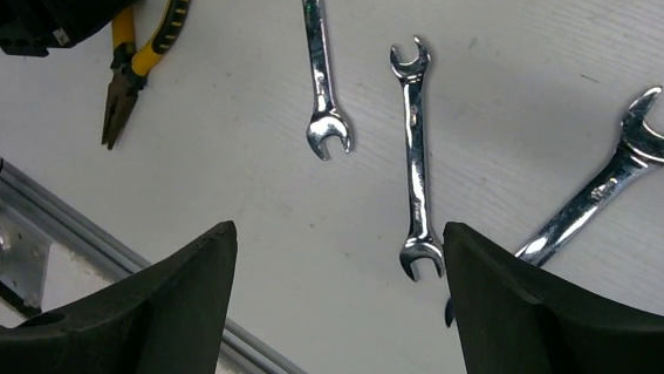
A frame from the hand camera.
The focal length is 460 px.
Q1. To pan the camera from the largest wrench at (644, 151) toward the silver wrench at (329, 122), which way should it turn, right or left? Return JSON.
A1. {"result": "left"}

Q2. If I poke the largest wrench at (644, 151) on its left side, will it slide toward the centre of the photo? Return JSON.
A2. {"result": "no"}

